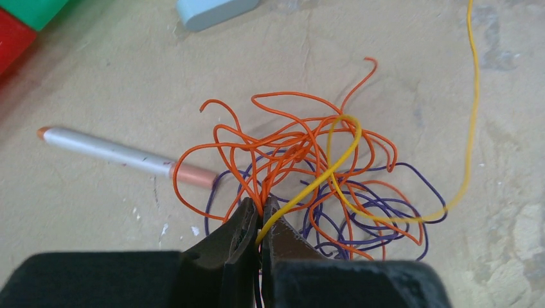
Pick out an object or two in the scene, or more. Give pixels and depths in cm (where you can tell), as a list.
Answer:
- white pen (116,153): 18.7 cm
- yellow cable (335,168)

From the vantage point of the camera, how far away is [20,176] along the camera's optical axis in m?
0.190

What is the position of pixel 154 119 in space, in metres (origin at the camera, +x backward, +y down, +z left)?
(-0.200, -0.027, 0.089)

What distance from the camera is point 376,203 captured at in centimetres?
20.6

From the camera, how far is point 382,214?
206 millimetres

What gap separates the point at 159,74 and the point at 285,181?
0.121 metres

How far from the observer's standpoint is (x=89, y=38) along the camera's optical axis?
0.657 feet

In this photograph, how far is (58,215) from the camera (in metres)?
0.190

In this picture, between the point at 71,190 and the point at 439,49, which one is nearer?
the point at 71,190

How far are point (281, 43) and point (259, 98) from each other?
1.81 inches

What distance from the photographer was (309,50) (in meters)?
0.211

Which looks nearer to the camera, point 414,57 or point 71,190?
point 71,190

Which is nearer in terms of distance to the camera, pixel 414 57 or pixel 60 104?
pixel 60 104

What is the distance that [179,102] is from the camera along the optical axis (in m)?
0.202

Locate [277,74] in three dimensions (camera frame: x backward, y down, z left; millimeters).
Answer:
(-208, -62, -1)

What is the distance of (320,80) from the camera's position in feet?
0.689

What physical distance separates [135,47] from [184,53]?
36 mm

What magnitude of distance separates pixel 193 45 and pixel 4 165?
156 mm
